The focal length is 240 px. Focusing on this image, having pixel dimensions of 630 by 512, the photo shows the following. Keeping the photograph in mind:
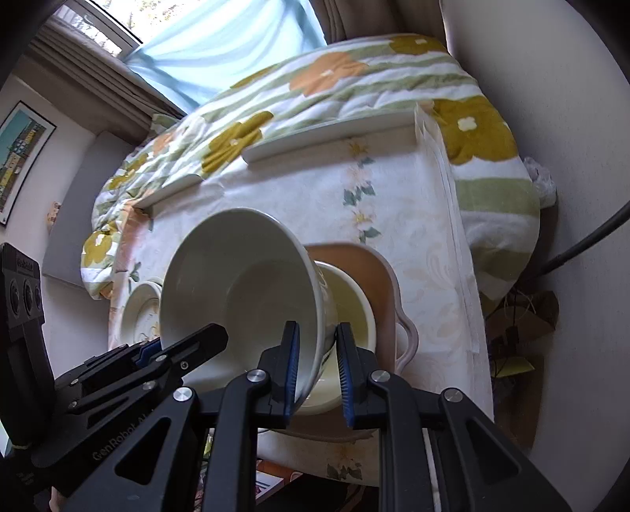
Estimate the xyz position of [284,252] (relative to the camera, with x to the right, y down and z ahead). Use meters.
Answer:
(-0.018, -0.009, 0.137)

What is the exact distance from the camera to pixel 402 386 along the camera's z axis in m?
0.068

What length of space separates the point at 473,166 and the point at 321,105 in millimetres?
459

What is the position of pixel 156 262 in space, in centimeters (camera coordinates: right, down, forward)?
(-29.3, -1.2, 37.4)

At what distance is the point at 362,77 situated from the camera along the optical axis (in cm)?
57.5

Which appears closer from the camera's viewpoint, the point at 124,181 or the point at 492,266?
the point at 492,266

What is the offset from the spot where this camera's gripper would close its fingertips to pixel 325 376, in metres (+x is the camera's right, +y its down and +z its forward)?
(0.004, 0.027, 0.005)

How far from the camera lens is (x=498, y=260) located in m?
0.355

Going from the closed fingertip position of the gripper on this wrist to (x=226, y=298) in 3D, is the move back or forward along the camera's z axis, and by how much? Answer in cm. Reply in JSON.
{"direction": "forward", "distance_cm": 3.1}

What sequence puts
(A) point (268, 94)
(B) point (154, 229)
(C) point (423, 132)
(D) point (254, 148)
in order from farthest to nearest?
1. (A) point (268, 94)
2. (B) point (154, 229)
3. (D) point (254, 148)
4. (C) point (423, 132)

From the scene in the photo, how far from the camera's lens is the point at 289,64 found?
0.721m

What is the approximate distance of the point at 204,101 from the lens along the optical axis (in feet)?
3.801

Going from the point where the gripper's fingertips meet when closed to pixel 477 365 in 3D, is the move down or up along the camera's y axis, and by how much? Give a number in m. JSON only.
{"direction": "down", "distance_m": 0.035}

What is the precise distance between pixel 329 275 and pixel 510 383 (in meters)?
0.806

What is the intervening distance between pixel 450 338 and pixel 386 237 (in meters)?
0.111

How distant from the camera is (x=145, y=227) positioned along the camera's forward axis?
446mm

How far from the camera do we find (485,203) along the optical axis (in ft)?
1.119

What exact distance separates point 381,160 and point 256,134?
0.572 metres

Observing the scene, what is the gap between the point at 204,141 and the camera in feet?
2.617

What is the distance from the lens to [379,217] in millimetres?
235

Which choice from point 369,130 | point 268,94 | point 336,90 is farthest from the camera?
point 268,94

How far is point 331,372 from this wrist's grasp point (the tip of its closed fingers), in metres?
0.026

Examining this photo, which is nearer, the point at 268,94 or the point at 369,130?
the point at 369,130

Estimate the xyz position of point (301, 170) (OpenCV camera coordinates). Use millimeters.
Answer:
(-18, -126, 293)

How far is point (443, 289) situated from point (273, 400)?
176mm

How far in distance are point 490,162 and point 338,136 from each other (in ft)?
1.035

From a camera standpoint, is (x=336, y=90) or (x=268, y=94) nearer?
(x=336, y=90)
